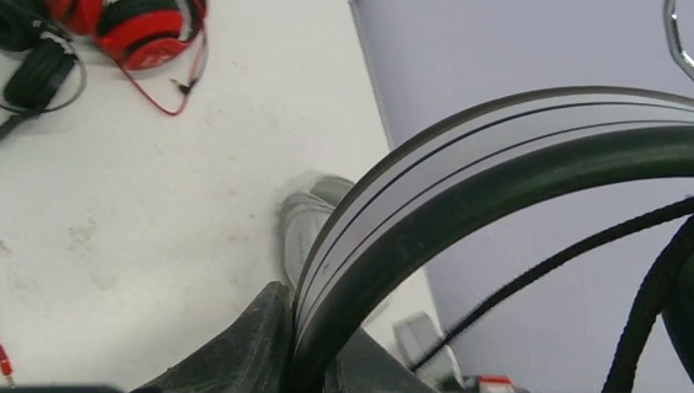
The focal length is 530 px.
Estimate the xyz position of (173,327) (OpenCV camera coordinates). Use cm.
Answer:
(-17.7, 13.3, 52.7)

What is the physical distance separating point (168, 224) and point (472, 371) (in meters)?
0.591

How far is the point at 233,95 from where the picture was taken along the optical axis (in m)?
0.665

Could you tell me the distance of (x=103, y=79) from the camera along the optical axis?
1.782ft

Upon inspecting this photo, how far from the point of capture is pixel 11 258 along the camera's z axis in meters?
0.437

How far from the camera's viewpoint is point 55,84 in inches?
17.51

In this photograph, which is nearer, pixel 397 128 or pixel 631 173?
pixel 631 173

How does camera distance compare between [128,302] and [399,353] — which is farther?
[399,353]

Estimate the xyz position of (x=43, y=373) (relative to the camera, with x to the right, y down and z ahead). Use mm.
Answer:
(-259, 151, 431)

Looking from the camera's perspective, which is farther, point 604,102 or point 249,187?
point 249,187

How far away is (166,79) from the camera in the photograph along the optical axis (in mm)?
597

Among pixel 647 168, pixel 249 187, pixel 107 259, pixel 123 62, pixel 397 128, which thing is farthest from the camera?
pixel 397 128

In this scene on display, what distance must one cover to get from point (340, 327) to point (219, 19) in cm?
65.9

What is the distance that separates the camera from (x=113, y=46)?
51.1 centimetres

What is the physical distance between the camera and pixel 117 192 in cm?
52.1

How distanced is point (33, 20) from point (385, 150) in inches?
21.19

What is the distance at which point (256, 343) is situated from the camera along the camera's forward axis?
3.73 inches

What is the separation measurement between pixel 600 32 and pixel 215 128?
515 millimetres

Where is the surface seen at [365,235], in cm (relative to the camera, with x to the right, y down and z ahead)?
(0.3, 0.7, 9.6)

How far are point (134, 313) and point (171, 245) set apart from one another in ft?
0.269

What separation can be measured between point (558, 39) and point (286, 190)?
42.9 cm

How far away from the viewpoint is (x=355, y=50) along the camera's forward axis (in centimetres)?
87.9

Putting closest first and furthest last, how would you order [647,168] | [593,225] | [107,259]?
[647,168] → [107,259] → [593,225]
